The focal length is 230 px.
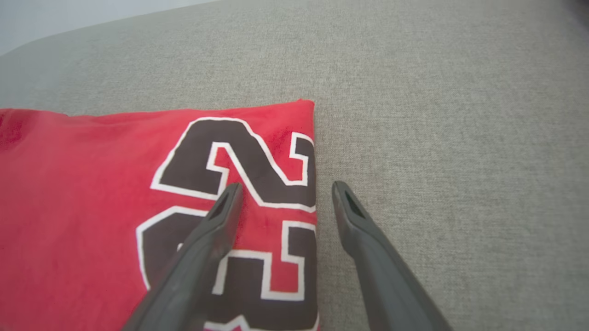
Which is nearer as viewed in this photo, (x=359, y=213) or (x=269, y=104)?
(x=359, y=213)

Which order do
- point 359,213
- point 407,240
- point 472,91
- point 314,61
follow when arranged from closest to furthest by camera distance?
point 359,213
point 407,240
point 472,91
point 314,61

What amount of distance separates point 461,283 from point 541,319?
35 mm

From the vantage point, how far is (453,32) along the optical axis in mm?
175

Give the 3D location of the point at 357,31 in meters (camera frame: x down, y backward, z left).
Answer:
(-0.131, -0.193, -0.053)

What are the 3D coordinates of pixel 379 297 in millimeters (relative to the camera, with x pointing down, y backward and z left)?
(32, -62, -23)

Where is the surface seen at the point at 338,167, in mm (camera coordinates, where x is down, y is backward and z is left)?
(-9, -131, -25)

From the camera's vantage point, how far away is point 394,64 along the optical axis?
0.540ft

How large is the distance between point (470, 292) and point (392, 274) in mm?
65

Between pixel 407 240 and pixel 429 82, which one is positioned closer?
pixel 407 240

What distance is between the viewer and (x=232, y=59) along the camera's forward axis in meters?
0.198

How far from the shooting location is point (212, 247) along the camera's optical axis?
0.077m

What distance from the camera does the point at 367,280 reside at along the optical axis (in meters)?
0.069

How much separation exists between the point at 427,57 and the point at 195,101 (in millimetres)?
178

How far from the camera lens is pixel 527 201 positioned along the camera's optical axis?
10.9 centimetres

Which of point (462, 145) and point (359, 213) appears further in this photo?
point (462, 145)

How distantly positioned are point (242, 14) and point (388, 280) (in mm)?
298

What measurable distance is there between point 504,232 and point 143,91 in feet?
0.890

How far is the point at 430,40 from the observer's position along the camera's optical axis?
0.173 metres

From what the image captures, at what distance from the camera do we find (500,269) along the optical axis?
0.099 m

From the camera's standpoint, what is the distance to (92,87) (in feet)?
0.703

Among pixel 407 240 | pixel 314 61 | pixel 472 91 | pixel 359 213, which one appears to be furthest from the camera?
pixel 314 61
